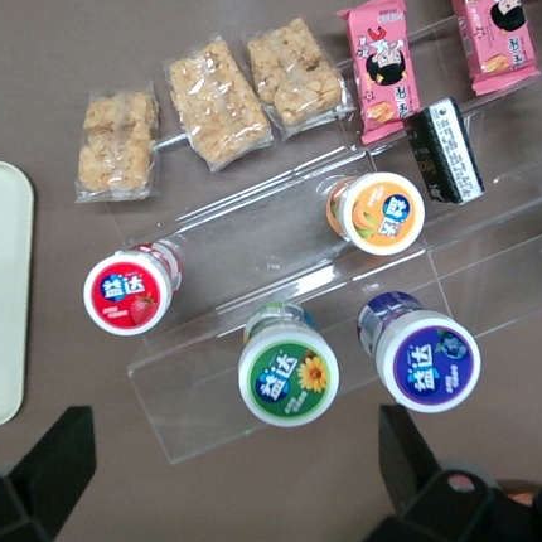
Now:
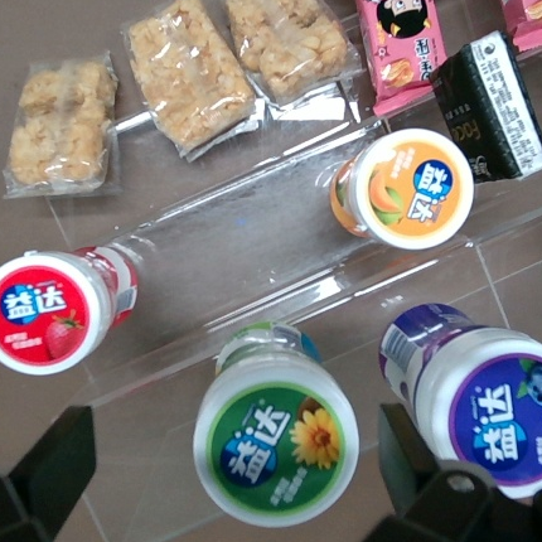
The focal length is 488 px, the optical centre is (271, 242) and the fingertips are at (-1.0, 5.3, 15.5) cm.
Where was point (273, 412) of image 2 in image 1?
[287, 358]
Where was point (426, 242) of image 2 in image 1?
[391, 250]
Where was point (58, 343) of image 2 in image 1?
[139, 314]
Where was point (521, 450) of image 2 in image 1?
[436, 384]
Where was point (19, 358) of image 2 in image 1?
[112, 324]
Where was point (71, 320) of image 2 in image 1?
[147, 299]
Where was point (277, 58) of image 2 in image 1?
[288, 97]
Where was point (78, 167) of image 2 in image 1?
[133, 179]
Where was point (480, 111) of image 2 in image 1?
[435, 155]
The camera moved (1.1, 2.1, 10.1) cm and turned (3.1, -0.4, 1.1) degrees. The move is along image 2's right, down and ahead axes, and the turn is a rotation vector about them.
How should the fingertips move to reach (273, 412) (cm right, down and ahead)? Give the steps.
In image 1: (287, 358)
Lens distortion: small
Without the rotation = (287, 358) rotated by (-3.1, 0.4, -1.1) degrees = (293, 386)
Parallax in y = 386 - 412 = -26 px
Pixels from centre = 386 - 242 = 144 px
Depth = (focal length * move down - pixels from centre * move ahead) / parallax = (488 * 2.1 - 144 * 10.1) / (-26) = (1024.8 - 1454.4) / (-26) = -429.6 / (-26) = 16.5 cm
Right of the camera = (x - centre x) * depth / focal length = (273 - 271) * 16.5 / 488 = 0.1 cm
Down from the camera = (y - centre y) * depth / focal length = (412 - 242) * 16.5 / 488 = 5.7 cm
From the fingertips = (right, down, depth) - fingertips = (0.1, 5.7, 16.5) - (-1.0, 5.3, 15.5) = (1.1, 0.4, 1.0) cm
Would the fingertips close on that exact spot? maybe
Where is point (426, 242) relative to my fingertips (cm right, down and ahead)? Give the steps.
In image 1: (391, 250)
Lens distortion: small
Without the rotation = (391, 250) rotated by (-3.1, 0.4, -1.1) degrees = (395, 274)
Parallax in y = 274 - 242 = 32 px
Pixels from centre = 274 - 242 = 32 px
Depth = (focal length * move down - pixels from centre * move ahead) / parallax = (488 * 2.1 - 32 * 10.1) / 32 = (1024.8 - 323.2) / 32 = 701.6 / 32 = 21.9 cm
Right of the camera = (x - centre x) * depth / focal length = (426 - 271) * 21.9 / 488 = 7.0 cm
Down from the camera = (y - centre y) * depth / focal length = (242 - 242) * 21.9 / 488 = 0.0 cm
From the fingertips = (right, down, depth) - fingertips = (7.0, 0.0, 21.9) - (-1.0, 5.3, 15.5) = (8.0, -5.3, 6.4) cm
Would the fingertips close on that exact spot? no
